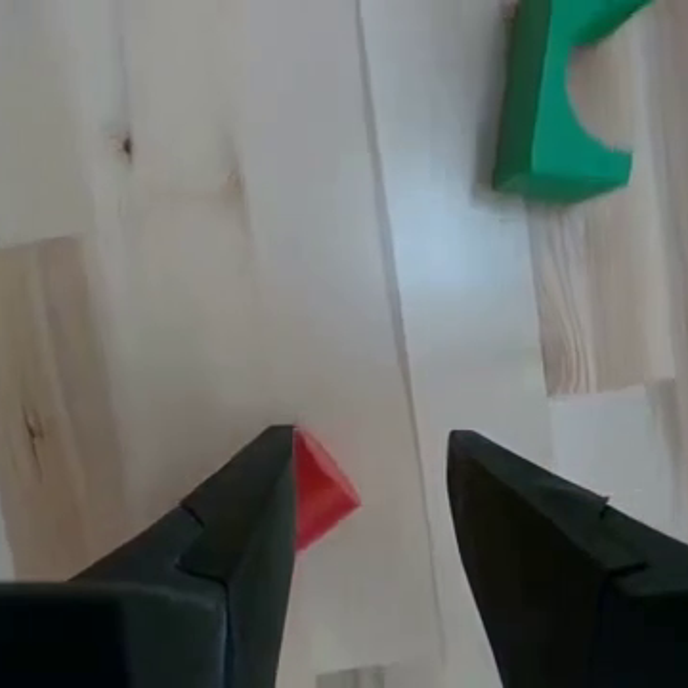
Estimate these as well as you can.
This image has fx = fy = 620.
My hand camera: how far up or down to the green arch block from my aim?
0.043 metres up relative to the gripper axis.
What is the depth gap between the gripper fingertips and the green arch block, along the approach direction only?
I'd say 0.078 metres.
